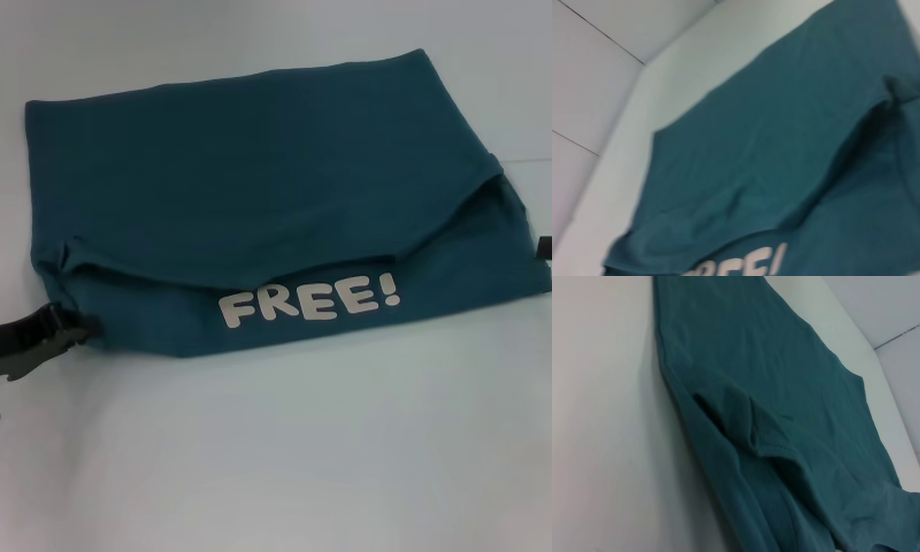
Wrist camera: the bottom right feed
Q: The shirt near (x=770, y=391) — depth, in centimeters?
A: 35.8cm
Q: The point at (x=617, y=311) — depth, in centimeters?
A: 22.5cm
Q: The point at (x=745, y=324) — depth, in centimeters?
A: 38.0cm
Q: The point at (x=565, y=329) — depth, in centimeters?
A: 18.5cm
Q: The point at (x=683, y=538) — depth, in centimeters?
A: 18.8cm
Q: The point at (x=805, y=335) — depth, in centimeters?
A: 53.8cm
